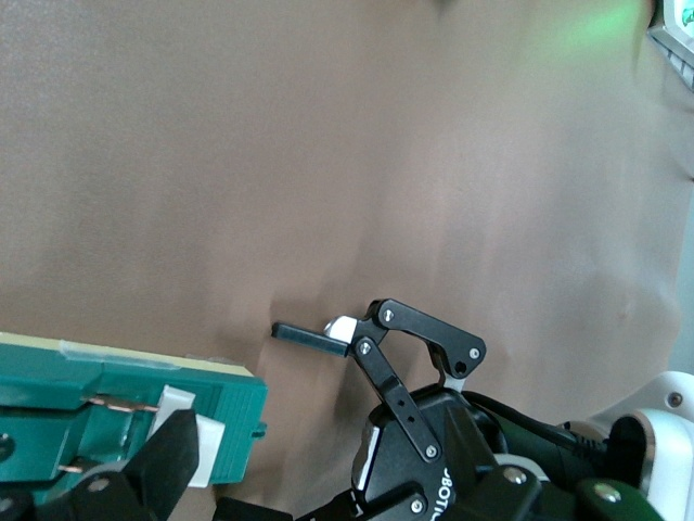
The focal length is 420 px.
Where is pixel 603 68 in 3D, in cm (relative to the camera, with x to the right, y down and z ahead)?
(23.3, -17.7, 38.1)

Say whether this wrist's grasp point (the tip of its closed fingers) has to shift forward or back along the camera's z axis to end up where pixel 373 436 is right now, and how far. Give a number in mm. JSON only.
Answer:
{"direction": "forward", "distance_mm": 37}

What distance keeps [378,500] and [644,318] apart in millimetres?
429

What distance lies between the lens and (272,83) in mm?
205

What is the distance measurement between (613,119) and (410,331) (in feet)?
1.121

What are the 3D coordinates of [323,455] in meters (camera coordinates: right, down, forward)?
(-0.015, 0.112, 0.243)

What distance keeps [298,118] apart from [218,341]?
0.388 ft

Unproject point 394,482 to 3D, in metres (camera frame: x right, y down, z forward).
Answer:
(0.021, 0.106, 0.200)

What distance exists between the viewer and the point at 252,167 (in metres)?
0.204

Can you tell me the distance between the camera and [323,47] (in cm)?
21.9

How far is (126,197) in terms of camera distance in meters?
0.174

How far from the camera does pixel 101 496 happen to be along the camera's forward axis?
0.325 feet

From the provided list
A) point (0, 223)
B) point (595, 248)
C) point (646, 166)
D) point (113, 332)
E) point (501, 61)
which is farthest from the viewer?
point (646, 166)

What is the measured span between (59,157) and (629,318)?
52.2 centimetres

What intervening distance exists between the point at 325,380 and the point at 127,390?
0.113 meters

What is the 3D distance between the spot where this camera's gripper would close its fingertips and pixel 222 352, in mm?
67

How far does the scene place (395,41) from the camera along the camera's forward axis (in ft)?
0.804

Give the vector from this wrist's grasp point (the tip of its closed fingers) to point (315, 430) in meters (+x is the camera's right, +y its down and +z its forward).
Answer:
(-0.009, 0.036, 0.075)

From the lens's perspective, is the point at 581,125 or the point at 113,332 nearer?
the point at 113,332

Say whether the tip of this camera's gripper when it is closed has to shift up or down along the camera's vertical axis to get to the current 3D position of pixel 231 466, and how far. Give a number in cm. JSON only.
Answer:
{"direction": "down", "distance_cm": 2.8}

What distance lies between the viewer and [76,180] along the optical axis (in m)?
0.164

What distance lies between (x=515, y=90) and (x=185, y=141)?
246 mm

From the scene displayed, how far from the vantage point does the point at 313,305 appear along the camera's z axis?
230 mm

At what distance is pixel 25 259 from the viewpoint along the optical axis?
0.157 m

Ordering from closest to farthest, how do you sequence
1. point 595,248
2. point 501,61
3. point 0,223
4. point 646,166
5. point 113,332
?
point 0,223
point 113,332
point 501,61
point 595,248
point 646,166

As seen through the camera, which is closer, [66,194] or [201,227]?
[66,194]

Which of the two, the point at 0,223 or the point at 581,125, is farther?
the point at 581,125
